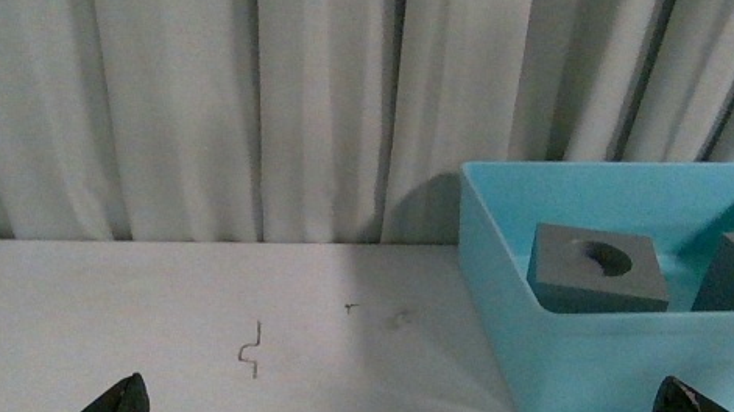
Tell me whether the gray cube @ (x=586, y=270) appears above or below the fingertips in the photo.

above

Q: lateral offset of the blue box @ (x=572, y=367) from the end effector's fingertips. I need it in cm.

right 14.6

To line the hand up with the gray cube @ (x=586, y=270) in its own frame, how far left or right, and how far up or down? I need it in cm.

right 17.9; down 17.0

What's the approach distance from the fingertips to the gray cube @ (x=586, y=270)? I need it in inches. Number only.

12.2

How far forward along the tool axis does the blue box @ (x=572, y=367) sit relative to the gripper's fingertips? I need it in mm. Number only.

230

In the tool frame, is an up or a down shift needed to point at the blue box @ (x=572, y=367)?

down

